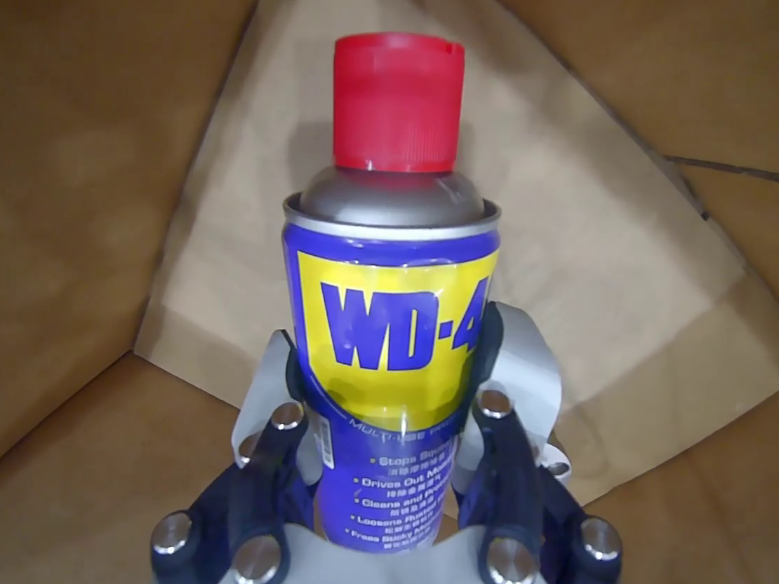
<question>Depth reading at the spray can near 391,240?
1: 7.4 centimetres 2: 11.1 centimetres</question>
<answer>1</answer>
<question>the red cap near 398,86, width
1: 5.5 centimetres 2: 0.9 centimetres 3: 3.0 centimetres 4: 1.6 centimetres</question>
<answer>3</answer>
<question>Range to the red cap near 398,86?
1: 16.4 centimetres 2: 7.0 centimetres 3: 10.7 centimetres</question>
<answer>2</answer>
